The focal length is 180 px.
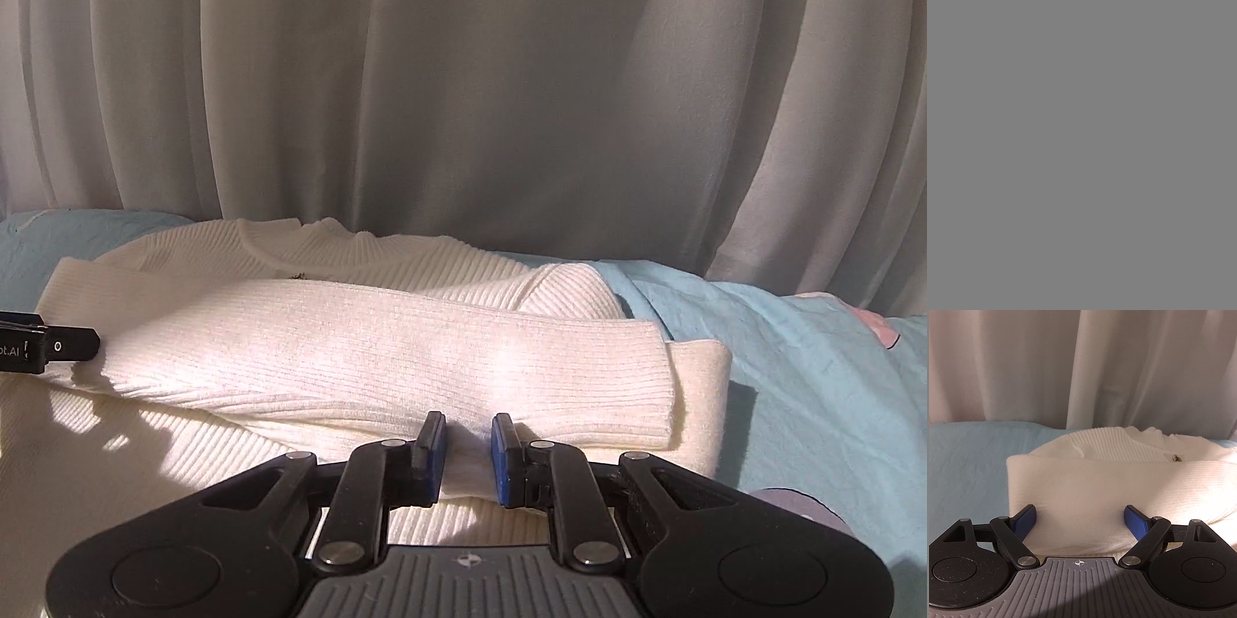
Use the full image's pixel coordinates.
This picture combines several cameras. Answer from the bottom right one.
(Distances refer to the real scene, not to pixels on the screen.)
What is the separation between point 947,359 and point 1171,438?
458mm

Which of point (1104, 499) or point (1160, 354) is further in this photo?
point (1160, 354)

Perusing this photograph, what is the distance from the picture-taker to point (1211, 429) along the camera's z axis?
391mm

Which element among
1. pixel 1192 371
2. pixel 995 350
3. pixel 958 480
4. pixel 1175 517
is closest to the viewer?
pixel 1175 517

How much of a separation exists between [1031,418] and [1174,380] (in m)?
0.311

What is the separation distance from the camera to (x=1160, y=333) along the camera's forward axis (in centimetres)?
23.9

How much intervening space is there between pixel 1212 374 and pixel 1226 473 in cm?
25.2

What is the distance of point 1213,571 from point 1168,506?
12.1cm

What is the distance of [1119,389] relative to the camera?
329 millimetres

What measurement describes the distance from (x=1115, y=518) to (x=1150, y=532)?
7.1 centimetres

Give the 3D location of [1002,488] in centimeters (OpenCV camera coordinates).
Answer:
(-9.1, 2.7, 18.5)

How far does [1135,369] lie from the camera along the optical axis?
30.0 centimetres

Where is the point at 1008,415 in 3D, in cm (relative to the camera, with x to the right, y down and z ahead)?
(-15.2, -10.1, 33.5)

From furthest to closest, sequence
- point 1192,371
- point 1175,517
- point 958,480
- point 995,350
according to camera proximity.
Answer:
point 1192,371 > point 995,350 > point 958,480 > point 1175,517

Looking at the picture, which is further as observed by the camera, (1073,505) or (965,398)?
(965,398)

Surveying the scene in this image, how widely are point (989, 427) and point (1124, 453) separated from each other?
232mm

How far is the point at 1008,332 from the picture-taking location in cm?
22.3

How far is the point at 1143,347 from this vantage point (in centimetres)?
26.8

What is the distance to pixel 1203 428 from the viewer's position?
0.391 metres

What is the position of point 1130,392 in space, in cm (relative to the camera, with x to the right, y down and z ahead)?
(9.8, -14.5, 33.4)

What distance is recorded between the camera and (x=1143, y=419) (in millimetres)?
376

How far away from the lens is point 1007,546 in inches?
2.67
